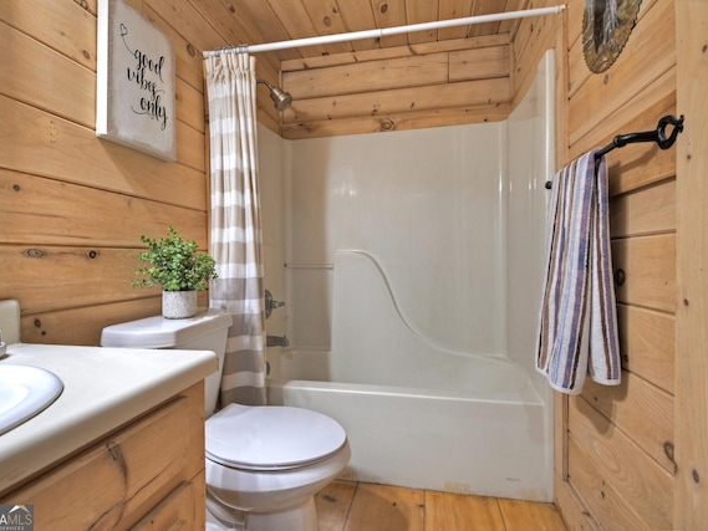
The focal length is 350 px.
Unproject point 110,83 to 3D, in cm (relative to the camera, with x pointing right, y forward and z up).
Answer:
(-76, 107, 56)

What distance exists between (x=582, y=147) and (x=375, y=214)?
49.2 inches

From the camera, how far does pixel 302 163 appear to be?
2314 mm

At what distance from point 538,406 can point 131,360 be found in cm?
142

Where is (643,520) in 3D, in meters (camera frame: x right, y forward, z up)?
(0.70, 0.83, -0.61)

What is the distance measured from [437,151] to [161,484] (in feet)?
6.80

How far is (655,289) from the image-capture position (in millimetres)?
789

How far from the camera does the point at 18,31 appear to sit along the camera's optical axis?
0.85m

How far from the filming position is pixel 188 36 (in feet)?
4.84

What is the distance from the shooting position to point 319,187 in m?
2.31

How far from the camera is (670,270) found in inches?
29.2

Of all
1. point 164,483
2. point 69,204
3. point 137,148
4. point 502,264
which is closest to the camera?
point 164,483

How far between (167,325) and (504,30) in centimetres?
234

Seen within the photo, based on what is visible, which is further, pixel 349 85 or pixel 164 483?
pixel 349 85

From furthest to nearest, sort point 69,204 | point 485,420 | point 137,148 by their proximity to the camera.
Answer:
point 485,420, point 137,148, point 69,204

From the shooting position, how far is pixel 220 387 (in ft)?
4.89

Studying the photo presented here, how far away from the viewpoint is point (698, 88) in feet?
1.94

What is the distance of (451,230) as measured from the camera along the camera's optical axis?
213 centimetres

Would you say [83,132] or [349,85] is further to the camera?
[349,85]

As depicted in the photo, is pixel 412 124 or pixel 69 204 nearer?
pixel 69 204

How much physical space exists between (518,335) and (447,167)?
1058 mm

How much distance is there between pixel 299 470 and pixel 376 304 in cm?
125

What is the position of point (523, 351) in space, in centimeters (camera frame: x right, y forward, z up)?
(84, 171, -42)
